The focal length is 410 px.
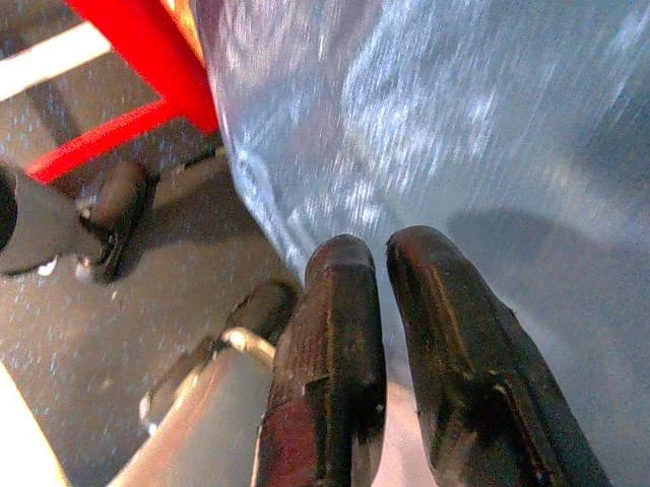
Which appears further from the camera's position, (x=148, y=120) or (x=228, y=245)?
(x=228, y=245)

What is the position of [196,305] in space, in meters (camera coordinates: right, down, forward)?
(-0.202, 0.102, 0.648)

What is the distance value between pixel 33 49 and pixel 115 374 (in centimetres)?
53.4

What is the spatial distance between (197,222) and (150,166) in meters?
0.114

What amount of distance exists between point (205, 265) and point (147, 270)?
3.59 inches

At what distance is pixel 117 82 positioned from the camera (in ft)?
2.136

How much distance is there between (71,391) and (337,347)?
0.751 metres

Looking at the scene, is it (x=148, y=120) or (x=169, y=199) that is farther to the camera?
(x=169, y=199)

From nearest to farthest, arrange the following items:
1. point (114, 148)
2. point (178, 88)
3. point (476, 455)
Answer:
point (476, 455)
point (178, 88)
point (114, 148)

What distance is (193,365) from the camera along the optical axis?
269 mm

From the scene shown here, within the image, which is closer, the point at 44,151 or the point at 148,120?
the point at 148,120

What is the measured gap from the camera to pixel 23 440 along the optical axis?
25.95 inches

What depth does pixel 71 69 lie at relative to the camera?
65.3cm

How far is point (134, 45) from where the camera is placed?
0.403 m

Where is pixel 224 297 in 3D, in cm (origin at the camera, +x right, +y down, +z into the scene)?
(-15.8, 8.9, 65.0)

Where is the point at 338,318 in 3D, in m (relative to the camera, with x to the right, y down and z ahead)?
(0.002, 0.012, 0.064)

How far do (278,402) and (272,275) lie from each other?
1.970 feet

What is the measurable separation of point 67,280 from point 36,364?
0.475 ft

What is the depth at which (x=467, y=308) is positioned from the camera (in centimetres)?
6.5

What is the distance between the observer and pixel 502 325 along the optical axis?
63 mm

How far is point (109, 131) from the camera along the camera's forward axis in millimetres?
510

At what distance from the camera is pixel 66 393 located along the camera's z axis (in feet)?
2.145

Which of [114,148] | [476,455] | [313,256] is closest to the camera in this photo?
[476,455]
